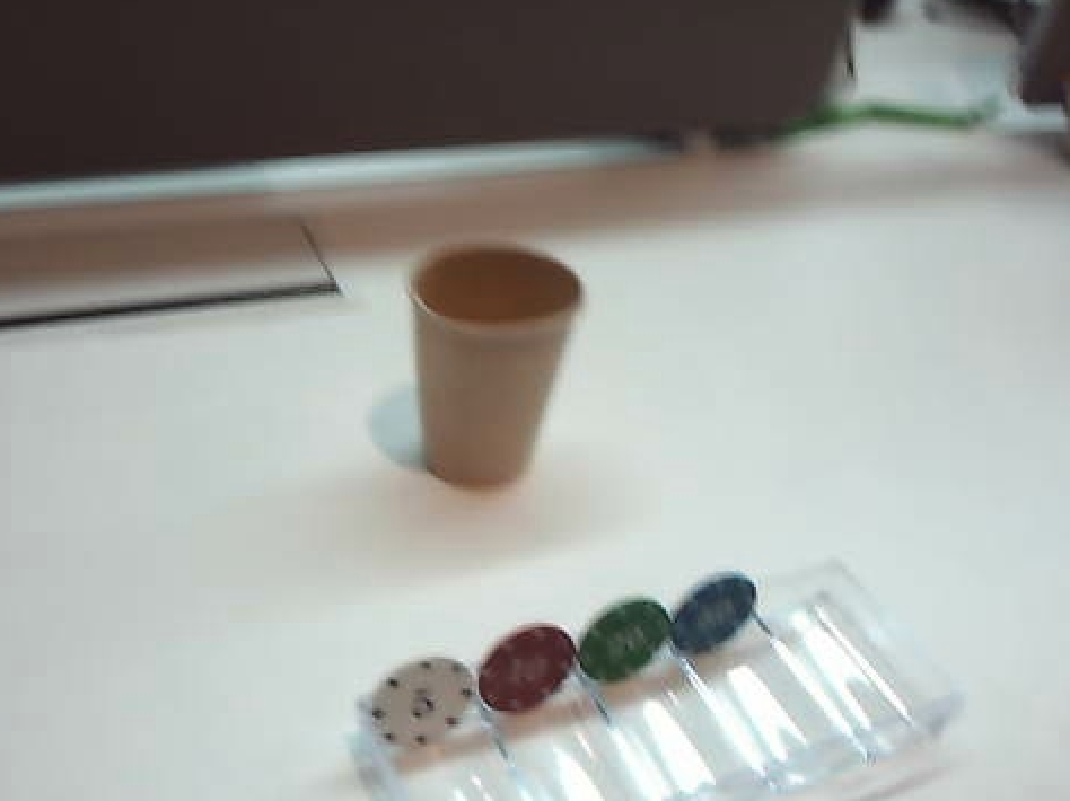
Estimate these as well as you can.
Operator: distance camera the cup
Tell me briefly.
Robot: 16.2 inches or so.
Operator: camera to the rack distance pls
Tell me briefly.
Robot: Estimated at 14.4 inches.
Operator: How long is the cup in actual size? Tell me briefly.
Robot: 4.2 inches.
Operator: Any idea how wide the cup is? Tell me briefly.
Robot: Something like 2.4 inches.
Operator: Estimate how far from the lens the blue chip is. Tell me briefly.
Robot: Looks like 15.4 inches.
